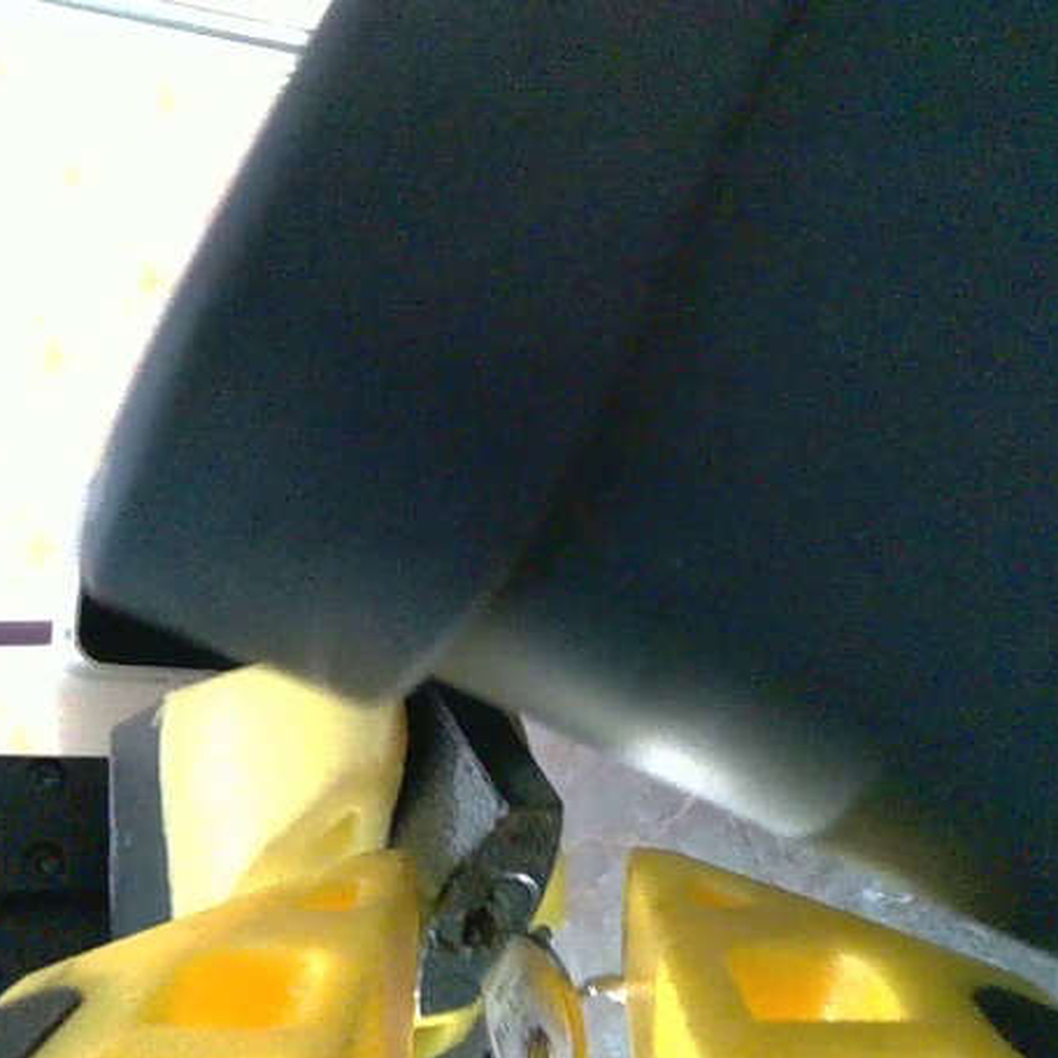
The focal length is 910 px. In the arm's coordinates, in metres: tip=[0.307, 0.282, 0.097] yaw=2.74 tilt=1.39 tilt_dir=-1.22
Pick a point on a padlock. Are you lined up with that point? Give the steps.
Padlock: at (533, 1019)
Spot straight below the gripper: (522, 892)
Error right in the picture: about 0.001 m
Error up in the picture: about -0.013 m
Picture right, in the arm's axes = (cos(yaw), sin(yaw)) = (cos(2.74), sin(2.74)) = (-0.920, 0.391)
Picture up, in the arm's axes = (-sin(yaw), cos(yaw)) = (-0.391, -0.920)
Move = error right * picture right + error up * picture up = 0.001 * (-0.920, 0.391) + (-0.013) * (-0.391, -0.920) = (0.004, 0.012) m
New position = tip + move = (0.307, 0.282) + (0.004, 0.012) = (0.311, 0.294) m
Length of the move = sqrt(0.004^2 + 0.012^2) = 0.013 m
Lined up (within 0.02 m)? 0.013 < 0.02, so yes
